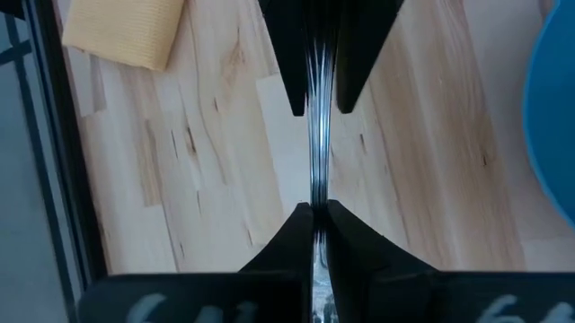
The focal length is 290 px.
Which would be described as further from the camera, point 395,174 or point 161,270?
point 161,270

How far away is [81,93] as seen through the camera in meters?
0.33

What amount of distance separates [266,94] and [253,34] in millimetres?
57

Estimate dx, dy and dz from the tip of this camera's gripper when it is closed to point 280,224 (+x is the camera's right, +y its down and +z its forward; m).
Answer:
(-0.019, 0.035, 0.154)

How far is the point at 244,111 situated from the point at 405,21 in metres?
0.15

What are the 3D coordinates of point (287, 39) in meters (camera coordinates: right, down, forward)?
(-0.001, -0.038, 0.087)

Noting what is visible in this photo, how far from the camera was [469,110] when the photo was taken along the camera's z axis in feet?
0.71

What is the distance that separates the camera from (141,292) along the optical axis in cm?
3.6

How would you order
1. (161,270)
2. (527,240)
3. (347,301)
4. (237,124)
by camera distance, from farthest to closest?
(161,270), (237,124), (527,240), (347,301)

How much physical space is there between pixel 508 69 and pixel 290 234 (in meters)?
0.22

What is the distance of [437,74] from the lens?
22.1cm

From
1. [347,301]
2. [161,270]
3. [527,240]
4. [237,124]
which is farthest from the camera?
[161,270]

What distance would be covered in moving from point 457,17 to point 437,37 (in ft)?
0.06

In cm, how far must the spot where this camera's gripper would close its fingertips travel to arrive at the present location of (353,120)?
14.9

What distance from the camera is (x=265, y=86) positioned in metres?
0.26

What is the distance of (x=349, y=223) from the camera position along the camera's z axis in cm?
8.5

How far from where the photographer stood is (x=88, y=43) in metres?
0.28

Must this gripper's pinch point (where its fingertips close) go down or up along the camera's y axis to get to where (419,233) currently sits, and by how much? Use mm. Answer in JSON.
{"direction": "down", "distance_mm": 36}

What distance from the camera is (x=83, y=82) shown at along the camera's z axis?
0.33 m

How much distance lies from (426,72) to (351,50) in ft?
0.52

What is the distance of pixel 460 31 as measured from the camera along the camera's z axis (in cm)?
21.5

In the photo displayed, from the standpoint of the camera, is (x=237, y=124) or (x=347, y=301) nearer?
(x=347, y=301)

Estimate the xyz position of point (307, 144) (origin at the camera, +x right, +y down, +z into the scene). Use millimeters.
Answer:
(15, -17, 253)

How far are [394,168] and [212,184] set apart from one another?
168 millimetres

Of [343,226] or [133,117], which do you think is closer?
[343,226]

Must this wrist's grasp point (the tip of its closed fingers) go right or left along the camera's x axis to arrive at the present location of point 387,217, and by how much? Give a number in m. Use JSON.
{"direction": "right", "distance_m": 0.069}

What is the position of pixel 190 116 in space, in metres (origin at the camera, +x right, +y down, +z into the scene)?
(-0.099, -0.048, 0.288)
